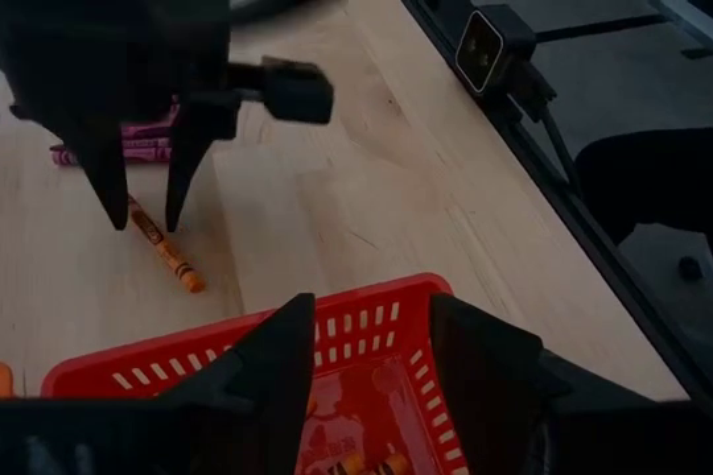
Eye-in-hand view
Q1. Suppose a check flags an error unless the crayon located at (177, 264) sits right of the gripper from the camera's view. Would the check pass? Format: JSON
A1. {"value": "no"}

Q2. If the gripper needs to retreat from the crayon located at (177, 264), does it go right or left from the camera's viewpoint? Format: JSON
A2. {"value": "right"}

